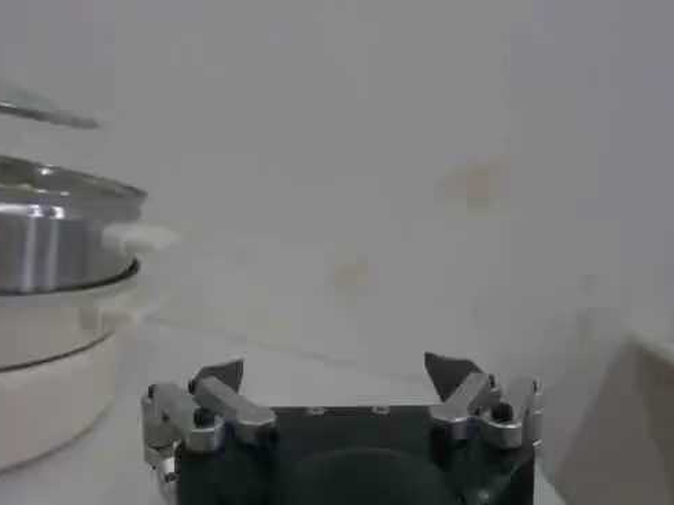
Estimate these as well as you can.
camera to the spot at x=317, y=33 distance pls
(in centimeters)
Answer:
65.7 centimeters
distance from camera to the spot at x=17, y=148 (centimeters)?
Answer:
68.8 centimeters
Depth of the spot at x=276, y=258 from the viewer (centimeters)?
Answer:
69.4 centimeters
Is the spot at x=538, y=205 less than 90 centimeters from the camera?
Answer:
Yes
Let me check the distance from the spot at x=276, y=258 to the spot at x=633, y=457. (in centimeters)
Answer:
66.1 centimeters
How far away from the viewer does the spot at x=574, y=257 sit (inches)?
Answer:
27.2 inches
